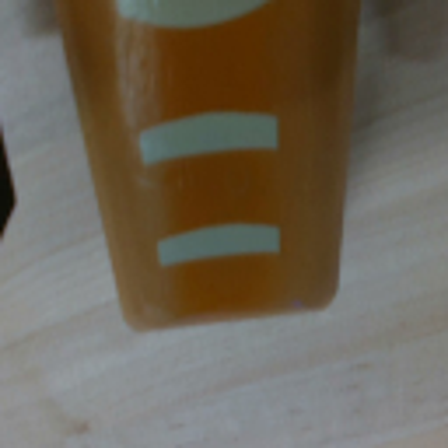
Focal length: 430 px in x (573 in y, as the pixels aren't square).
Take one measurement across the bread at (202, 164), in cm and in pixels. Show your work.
True span ≈ 4.8 cm
Opposite edges: (89, 164), (344, 164)
Span in pixels = 344 - 89 = 255 px
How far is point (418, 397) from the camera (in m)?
0.138
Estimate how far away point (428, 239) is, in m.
0.109
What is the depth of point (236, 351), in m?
0.126
